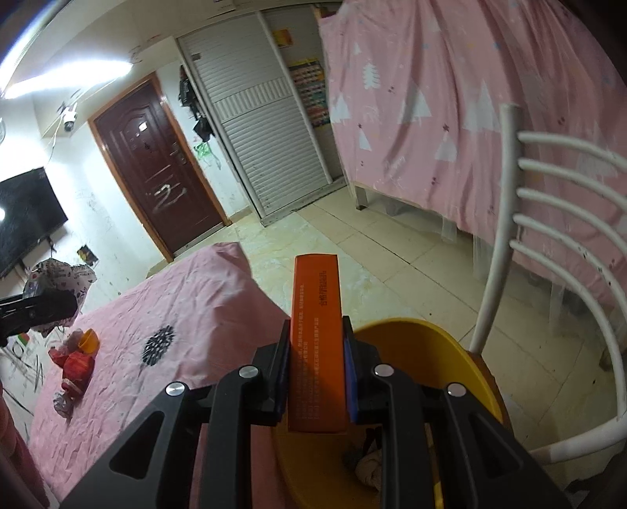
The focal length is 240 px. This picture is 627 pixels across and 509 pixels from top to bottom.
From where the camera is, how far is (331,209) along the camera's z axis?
6.525 ft

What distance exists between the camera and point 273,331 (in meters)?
0.246

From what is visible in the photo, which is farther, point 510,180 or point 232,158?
point 232,158

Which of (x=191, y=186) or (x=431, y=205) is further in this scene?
(x=191, y=186)

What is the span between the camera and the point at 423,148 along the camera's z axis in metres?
0.966

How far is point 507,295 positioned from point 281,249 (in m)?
1.483

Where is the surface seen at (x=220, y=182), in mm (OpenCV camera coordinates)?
(-1015, -919, 2347)

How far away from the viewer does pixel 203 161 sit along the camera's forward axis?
2157 mm

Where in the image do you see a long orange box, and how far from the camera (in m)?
(318, 337), 0.101 m

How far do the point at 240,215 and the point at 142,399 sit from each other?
2.655 meters

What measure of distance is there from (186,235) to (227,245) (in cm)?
257.6

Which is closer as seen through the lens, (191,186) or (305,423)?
(305,423)

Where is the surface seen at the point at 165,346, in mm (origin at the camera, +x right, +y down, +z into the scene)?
(-142, 75, 188)

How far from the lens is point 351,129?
4.384ft

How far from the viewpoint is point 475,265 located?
3.044ft

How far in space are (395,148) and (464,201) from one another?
48.7 centimetres

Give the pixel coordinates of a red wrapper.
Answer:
[77, 370]

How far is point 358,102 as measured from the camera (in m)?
1.153

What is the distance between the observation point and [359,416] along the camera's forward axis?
66 millimetres
